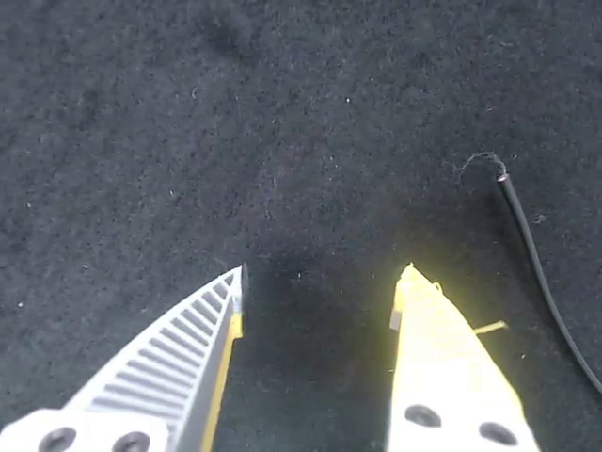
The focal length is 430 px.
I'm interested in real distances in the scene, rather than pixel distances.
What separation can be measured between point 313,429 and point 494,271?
83mm

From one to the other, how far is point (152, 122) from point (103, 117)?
15mm

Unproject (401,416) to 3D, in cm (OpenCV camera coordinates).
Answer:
(1.9, 3.4, 7.3)

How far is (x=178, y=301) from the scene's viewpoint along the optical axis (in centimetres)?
13.7

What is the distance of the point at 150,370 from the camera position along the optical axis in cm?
8.6

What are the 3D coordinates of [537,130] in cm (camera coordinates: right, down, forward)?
(8.8, -3.1, 15.3)

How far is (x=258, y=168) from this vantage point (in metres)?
0.14

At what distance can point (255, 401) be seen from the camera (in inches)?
5.53

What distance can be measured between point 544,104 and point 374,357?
0.11 meters

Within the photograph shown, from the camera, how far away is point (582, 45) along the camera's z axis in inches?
6.08

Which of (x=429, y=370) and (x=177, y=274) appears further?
(x=177, y=274)

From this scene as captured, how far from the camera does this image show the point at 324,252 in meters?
0.14

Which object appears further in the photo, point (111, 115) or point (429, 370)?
point (111, 115)

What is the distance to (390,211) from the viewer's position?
0.15 metres

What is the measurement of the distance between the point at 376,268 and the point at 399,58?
2.82 inches

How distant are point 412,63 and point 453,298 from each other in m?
0.08

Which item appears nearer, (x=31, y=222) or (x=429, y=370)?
(x=429, y=370)

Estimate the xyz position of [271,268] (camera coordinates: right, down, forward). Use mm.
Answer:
(-6, 16, 141)

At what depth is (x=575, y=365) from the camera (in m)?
0.16

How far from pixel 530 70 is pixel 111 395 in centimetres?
16.3

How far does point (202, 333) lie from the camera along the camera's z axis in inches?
3.81
